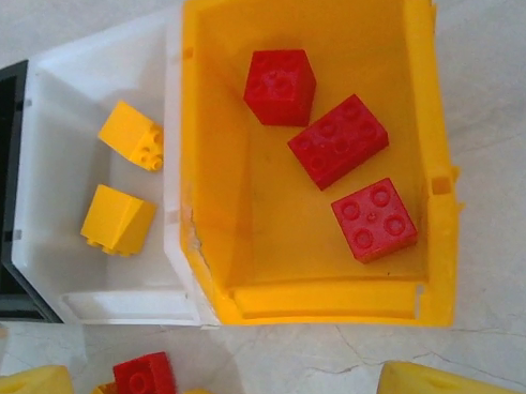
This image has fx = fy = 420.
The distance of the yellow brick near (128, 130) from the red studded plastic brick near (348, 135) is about 15 centimetres.
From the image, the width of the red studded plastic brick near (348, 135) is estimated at 5 centimetres.
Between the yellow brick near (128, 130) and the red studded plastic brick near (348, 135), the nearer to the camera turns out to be the red studded plastic brick.
